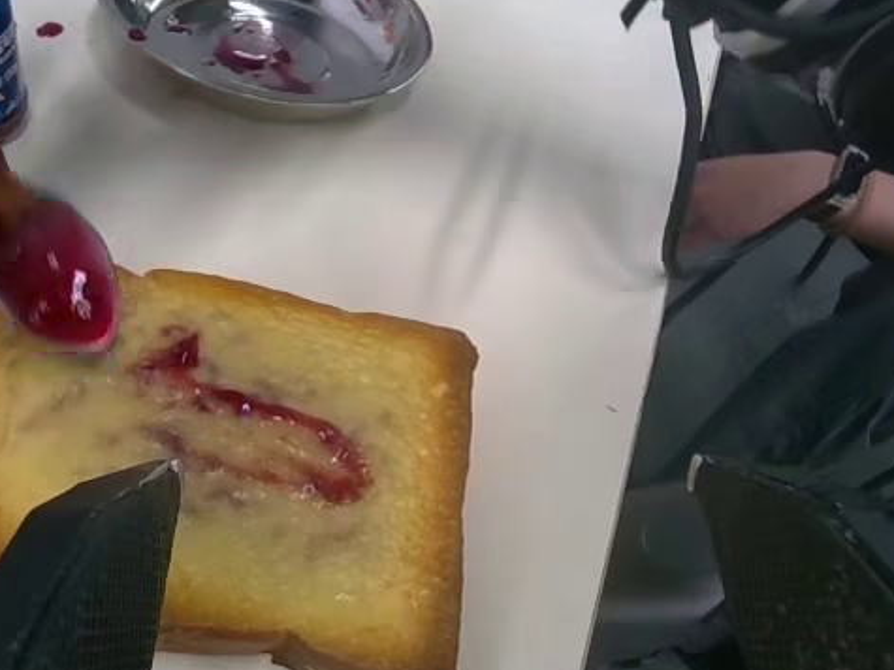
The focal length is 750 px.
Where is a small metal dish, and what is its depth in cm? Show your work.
Pixel: (309, 49)
Edge pixels: (130, 39), (431, 39)
Size in the image = 431 - 130 = 301 px
Real size ≈ 12.7 cm
Depth = focal length × real size / size in the image = 750 × 12.7 / 301 = 31.6 cm
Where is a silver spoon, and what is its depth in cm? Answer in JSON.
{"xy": [46, 266], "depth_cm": 19.0}
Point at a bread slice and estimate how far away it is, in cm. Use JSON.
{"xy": [313, 420], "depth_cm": 20.2}
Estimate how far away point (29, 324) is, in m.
0.193
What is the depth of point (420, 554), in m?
0.186
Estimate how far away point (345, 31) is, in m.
0.347
